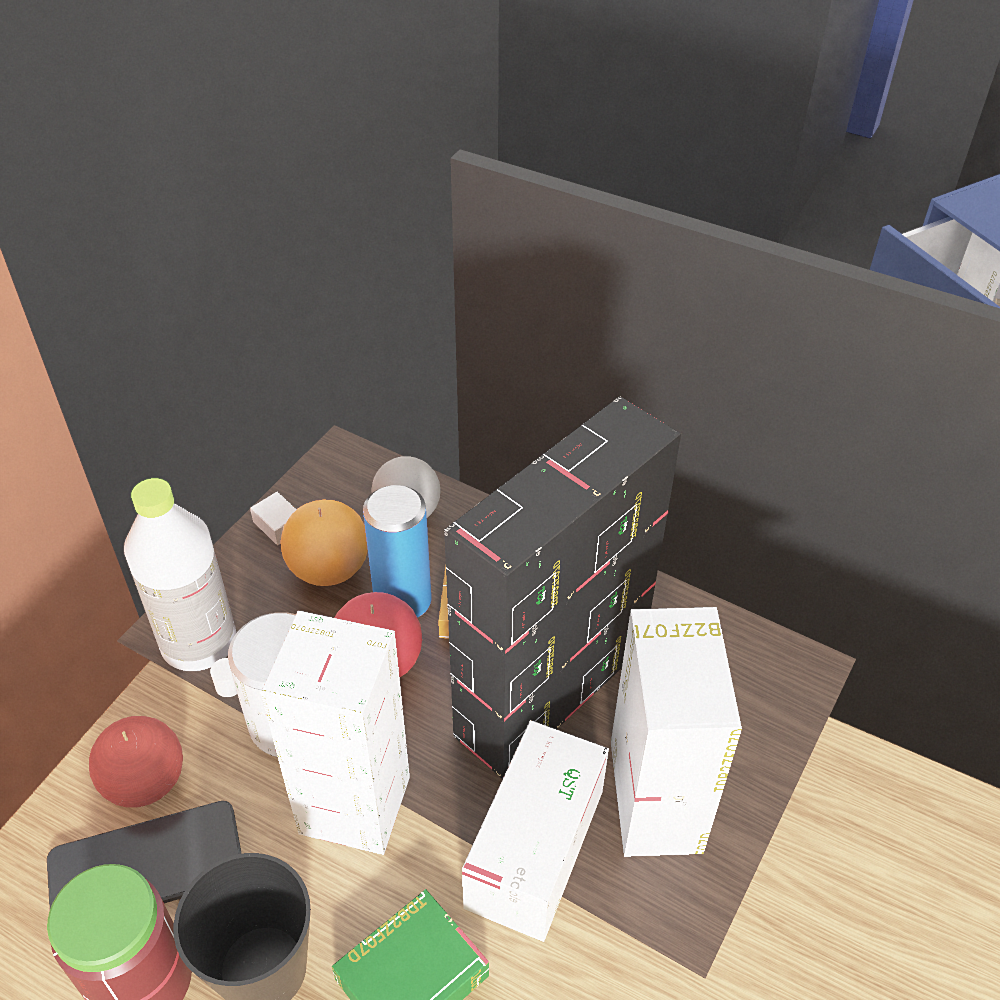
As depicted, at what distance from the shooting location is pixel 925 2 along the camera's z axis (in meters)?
3.589

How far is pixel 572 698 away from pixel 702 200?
1989 mm

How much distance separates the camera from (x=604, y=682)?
100.6 cm

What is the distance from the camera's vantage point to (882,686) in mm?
1453

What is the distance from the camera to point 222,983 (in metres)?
0.744

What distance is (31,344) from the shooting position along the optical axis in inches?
48.56

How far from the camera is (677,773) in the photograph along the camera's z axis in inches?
31.80

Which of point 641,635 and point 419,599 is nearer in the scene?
point 641,635

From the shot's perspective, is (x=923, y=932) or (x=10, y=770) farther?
(x=10, y=770)

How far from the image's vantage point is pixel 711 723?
768mm

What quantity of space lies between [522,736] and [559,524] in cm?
23.0

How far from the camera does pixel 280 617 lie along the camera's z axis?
3.021 ft

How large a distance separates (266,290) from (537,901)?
6.597 ft

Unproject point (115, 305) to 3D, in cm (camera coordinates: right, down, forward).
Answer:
(-85.2, -43.1, 255.1)

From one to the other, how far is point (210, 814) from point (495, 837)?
240 millimetres

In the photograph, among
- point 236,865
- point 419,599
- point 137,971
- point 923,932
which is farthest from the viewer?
point 419,599

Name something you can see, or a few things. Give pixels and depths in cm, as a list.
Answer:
- block (272, 515): 111.1 cm
- box (413, 958): 82.0 cm

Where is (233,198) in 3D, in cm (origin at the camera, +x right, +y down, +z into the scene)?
(-65.6, -74.2, 283.6)
